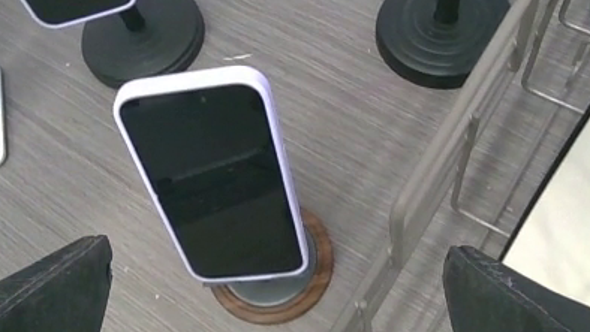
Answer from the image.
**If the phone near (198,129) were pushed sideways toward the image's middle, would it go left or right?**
right

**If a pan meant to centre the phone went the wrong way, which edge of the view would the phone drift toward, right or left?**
left

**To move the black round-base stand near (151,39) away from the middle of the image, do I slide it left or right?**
left

